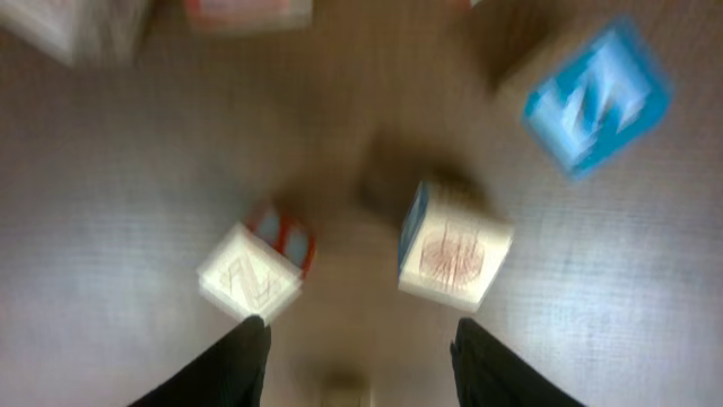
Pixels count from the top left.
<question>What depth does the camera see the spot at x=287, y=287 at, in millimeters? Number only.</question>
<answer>135</answer>
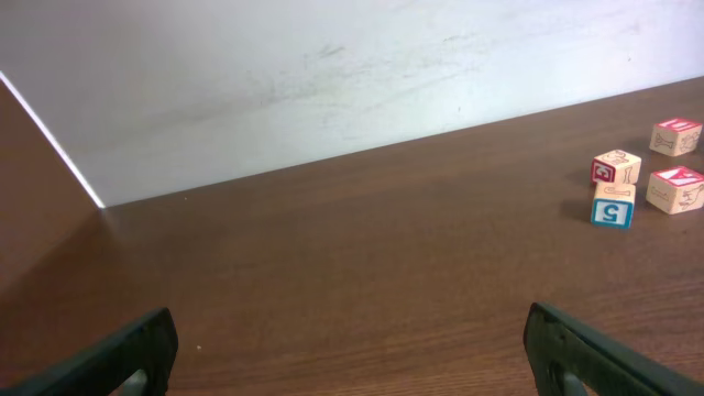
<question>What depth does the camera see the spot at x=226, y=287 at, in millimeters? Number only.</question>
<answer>398</answer>
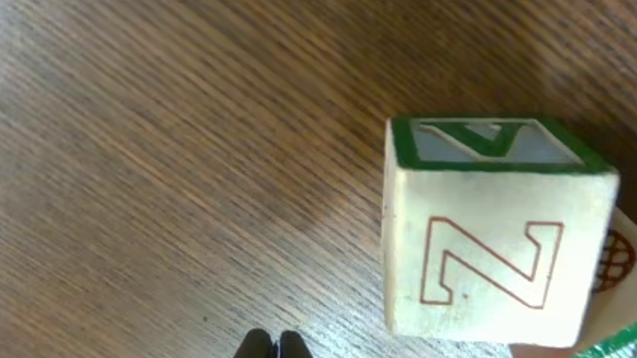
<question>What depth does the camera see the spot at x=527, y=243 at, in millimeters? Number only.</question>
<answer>75</answer>
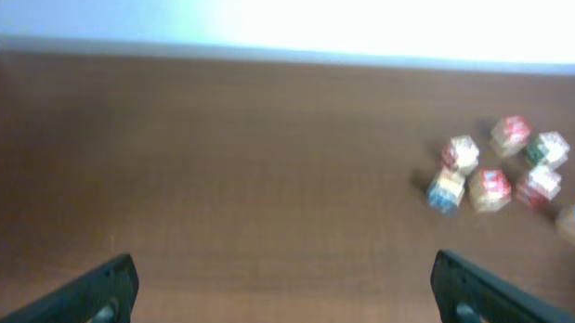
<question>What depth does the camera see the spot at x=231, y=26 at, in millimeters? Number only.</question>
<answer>528</answer>
